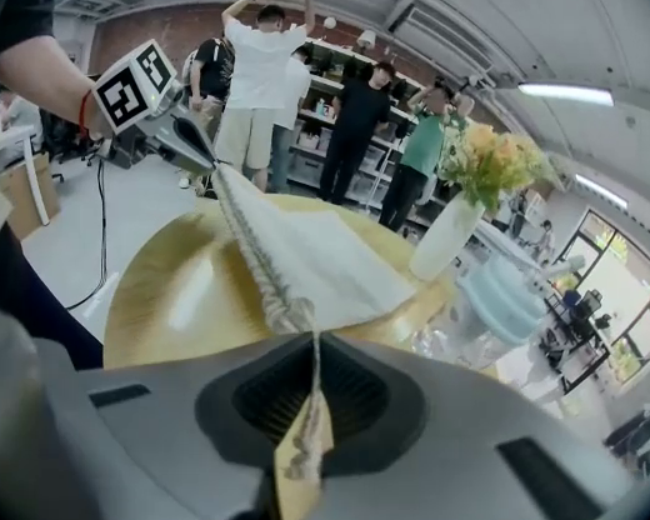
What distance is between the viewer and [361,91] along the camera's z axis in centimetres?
149.2

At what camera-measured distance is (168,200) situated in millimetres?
1453

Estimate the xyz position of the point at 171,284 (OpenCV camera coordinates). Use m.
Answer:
(-0.182, 0.033, 0.189)

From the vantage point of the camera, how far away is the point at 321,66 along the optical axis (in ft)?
5.16

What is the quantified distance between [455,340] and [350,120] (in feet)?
7.12

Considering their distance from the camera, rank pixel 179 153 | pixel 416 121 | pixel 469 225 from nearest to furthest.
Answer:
pixel 179 153
pixel 469 225
pixel 416 121

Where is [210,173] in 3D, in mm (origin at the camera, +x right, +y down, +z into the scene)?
(-183, -136, 252)

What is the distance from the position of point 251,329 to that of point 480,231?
4.475 feet

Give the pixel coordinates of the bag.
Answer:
[320,248]

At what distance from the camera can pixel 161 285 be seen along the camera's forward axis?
0.18 m

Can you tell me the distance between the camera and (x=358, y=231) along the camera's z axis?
449 mm

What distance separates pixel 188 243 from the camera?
0.24 m

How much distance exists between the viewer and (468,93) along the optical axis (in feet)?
6.64

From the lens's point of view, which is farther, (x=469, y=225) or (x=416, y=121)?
(x=416, y=121)

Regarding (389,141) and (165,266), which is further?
(389,141)

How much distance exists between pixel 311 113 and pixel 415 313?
2495mm

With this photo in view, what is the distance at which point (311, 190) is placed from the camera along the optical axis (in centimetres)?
258.5

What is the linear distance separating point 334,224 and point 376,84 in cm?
209.6
